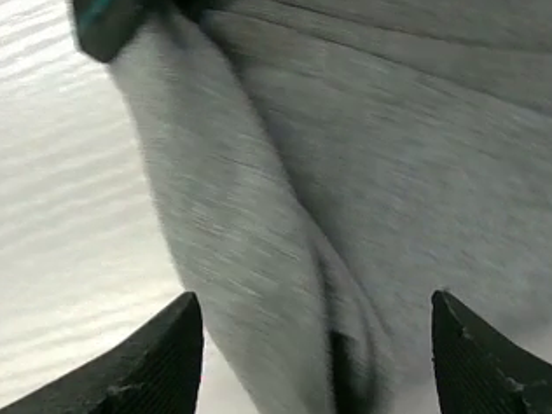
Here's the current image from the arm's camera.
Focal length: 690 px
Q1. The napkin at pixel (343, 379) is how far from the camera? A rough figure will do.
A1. 20 cm

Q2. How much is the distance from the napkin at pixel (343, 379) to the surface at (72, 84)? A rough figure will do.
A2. 12 cm

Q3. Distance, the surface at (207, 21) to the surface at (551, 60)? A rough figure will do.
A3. 10 cm

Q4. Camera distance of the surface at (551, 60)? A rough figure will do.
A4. 19 cm

